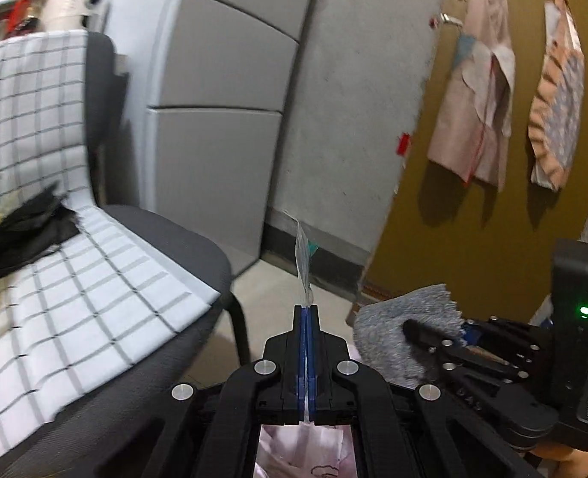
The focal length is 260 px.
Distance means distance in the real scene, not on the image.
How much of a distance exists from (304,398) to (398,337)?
150 mm

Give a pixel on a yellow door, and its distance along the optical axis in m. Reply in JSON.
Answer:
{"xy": [493, 213], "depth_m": 0.660}

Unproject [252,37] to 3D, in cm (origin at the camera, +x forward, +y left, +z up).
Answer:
(52.8, 11.1, 51.7)

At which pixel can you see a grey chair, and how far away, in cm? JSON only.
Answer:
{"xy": [173, 358], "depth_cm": 17.6}

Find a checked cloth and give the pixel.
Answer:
(23, 137)

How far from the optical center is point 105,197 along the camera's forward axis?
1.735ft

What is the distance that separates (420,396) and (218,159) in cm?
68.0

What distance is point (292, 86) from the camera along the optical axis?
85.4cm

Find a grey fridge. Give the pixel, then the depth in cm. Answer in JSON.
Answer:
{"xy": [220, 99], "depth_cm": 55.5}

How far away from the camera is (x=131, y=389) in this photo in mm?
138

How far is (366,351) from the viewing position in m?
0.203

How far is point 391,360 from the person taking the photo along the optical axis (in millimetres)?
179

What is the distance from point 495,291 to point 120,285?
1.048 m

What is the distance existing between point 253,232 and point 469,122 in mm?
806

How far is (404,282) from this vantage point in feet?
2.938

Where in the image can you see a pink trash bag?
[305,467]

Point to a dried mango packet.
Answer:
[303,257]

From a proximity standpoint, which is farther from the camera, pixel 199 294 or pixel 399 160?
pixel 399 160

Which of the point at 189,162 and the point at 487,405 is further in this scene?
the point at 189,162

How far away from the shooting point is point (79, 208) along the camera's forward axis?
34.1 centimetres

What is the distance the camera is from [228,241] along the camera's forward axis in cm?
84.5

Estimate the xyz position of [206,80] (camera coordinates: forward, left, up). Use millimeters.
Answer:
(489, 196, 353)

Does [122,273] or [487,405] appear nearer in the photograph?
[487,405]
